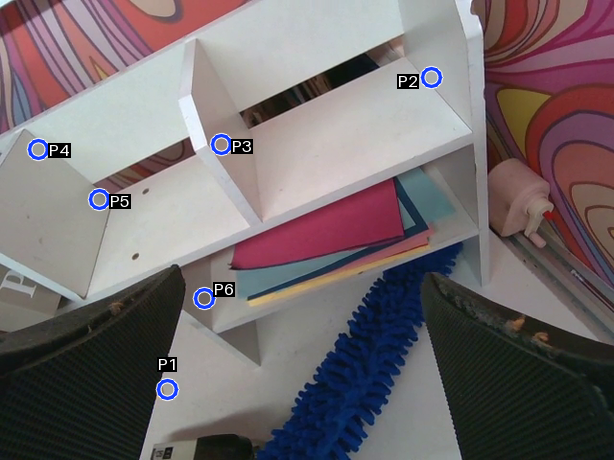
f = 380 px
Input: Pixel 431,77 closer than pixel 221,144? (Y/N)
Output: N
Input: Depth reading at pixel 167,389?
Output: Maybe 0.558 metres.
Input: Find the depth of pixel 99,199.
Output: Approximately 0.422 metres.
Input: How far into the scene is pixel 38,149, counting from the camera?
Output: 0.367 metres from the camera.
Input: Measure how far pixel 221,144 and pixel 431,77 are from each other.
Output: My estimate is 0.197 metres.
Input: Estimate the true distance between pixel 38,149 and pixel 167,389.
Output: About 0.371 metres.
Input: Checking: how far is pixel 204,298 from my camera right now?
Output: The depth is 0.447 metres.
